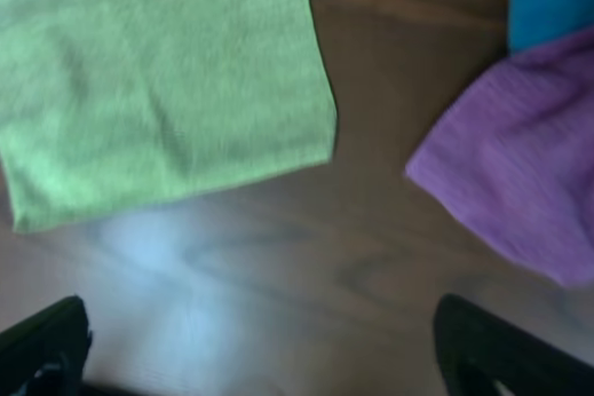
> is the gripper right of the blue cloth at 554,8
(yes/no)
no
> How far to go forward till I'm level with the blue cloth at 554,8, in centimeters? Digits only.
20.0
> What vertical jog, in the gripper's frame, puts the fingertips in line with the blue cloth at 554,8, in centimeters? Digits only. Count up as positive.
7.8
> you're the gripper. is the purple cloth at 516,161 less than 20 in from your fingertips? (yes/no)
yes
